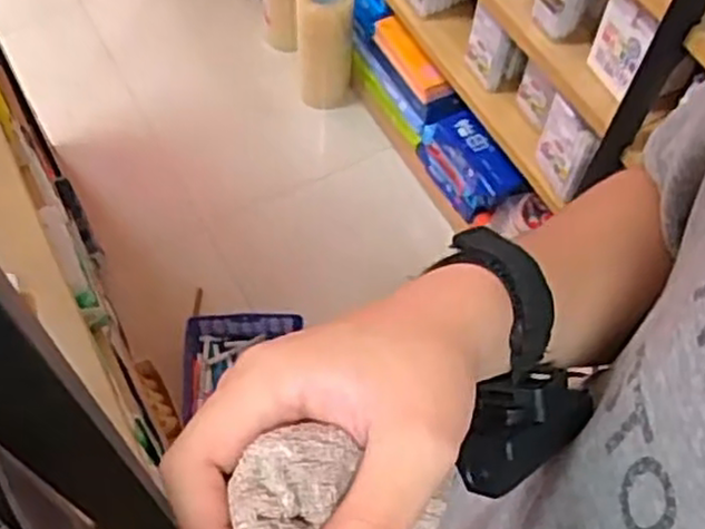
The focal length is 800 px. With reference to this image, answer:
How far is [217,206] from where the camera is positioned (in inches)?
70.81

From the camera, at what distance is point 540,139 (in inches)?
56.02

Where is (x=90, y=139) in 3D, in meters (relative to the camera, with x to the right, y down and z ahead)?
(-0.604, -0.283, 1.810)

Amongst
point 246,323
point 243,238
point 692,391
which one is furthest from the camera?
point 243,238

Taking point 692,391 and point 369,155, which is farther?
point 369,155

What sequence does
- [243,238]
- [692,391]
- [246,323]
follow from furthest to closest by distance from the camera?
[243,238]
[246,323]
[692,391]

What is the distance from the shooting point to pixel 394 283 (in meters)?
1.73

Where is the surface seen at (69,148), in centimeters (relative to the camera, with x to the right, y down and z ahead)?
(-65.0, -26.2, 180.0)

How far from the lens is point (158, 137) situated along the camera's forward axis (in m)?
1.86

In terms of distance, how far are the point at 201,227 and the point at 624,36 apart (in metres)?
0.95

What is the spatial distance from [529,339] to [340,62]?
5.459 ft

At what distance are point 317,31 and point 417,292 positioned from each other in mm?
1600

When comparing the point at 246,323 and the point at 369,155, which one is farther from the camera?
the point at 369,155

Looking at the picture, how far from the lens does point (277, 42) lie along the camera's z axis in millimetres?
2003

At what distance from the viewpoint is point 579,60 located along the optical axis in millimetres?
1316

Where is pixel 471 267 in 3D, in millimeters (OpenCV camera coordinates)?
(48, 2, 332)

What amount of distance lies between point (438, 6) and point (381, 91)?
0.28 meters

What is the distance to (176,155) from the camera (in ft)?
6.09

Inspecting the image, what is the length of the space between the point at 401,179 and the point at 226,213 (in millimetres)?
401

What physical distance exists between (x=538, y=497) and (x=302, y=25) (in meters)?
1.58

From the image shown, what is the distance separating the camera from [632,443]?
295mm

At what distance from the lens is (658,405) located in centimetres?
28.5
